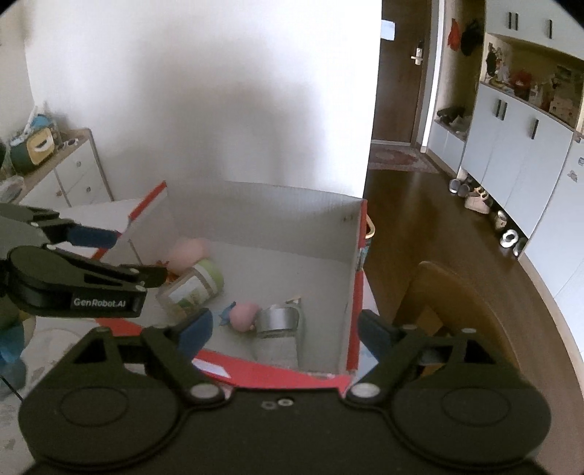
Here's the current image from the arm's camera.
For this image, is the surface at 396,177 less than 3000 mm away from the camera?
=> yes
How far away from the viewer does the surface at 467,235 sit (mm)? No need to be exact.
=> 1506
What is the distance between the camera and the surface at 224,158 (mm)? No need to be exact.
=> 1093
